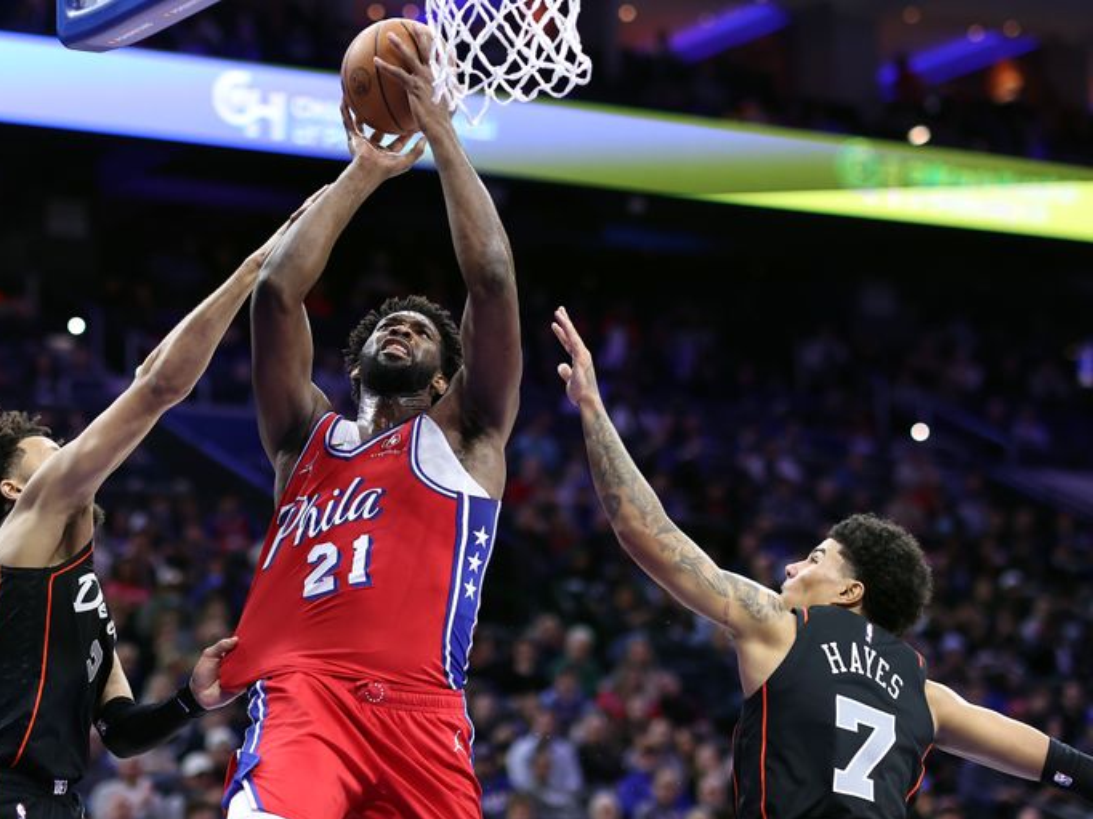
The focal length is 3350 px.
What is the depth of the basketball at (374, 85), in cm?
873.4
